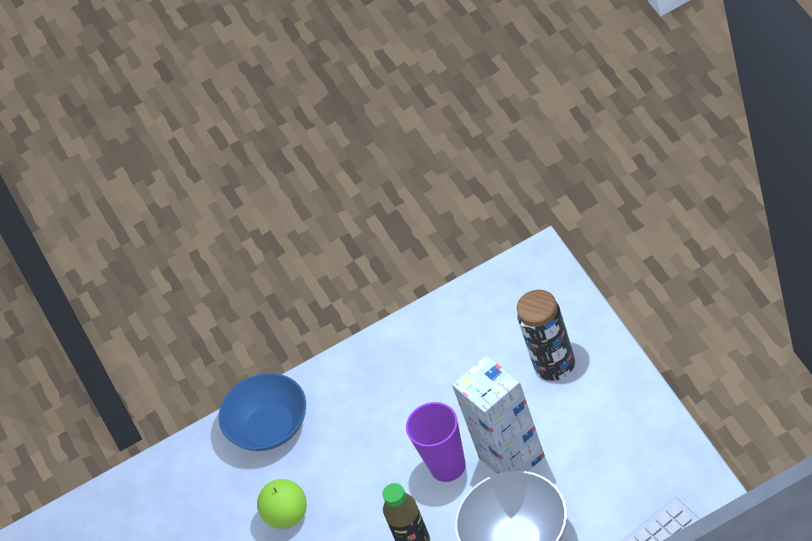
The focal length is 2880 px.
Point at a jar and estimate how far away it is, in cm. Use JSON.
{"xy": [545, 335], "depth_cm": 398.7}
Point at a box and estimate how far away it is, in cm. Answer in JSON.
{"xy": [498, 418], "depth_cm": 387.6}
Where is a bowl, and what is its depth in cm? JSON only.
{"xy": [262, 412], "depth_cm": 415.7}
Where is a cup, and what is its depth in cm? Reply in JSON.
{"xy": [437, 439], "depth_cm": 402.5}
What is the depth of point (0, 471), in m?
5.006
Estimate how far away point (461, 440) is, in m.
3.986
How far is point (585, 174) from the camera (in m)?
5.110
